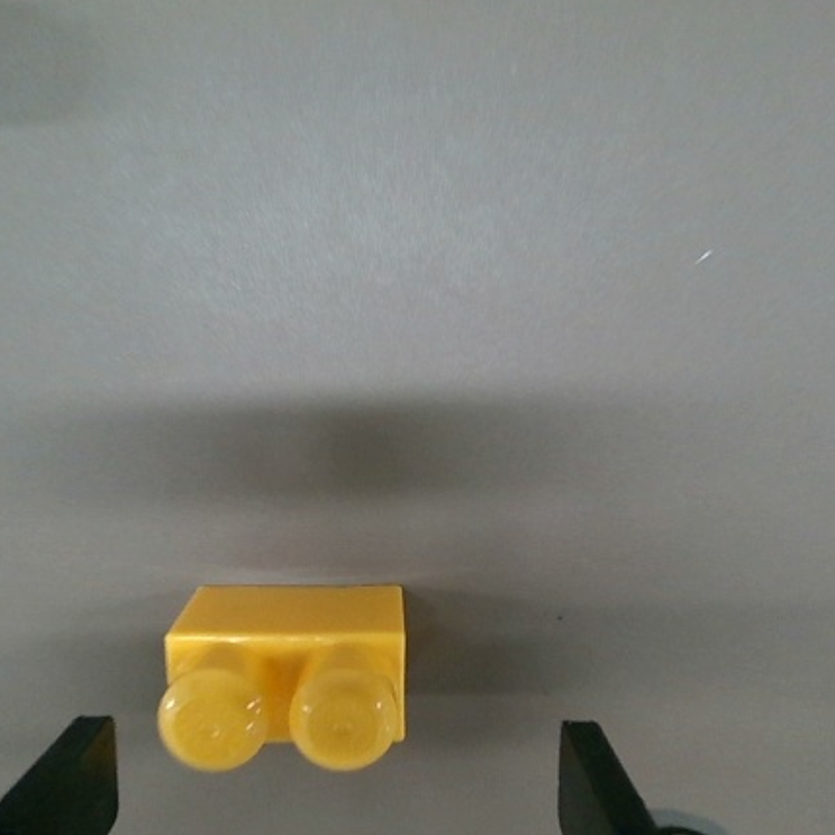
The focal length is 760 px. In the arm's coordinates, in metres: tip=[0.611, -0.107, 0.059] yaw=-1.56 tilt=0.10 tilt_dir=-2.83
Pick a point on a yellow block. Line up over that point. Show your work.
Yellow block: pixel (298, 667)
Where the gripper would land: (343, 694)
Error right in the image ~ -0.012 m
Error up in the image ~ 0.000 m
Image right, in the arm's axes = (cos(yaw), sin(yaw)) = (cos(-1.56), sin(-1.56)) = (0.011, -1.000)
Image up, in the arm's axes = (-sin(yaw), cos(yaw)) = (1.000, 0.011)
Move = error right * image right + error up * image up = -0.012 * (0.011, -1.000) + 0.000 * (1.000, 0.011) = (0.000, 0.012) m
Target = tip + move = (0.611, -0.107) + (0.000, 0.012) = (0.611, -0.095) m
Distance to move = sqrt(0.000**2 + 0.012**2) = 0.012 m
Lined up before moving (within 0.02 m)? 0.012 < 0.02, so yes
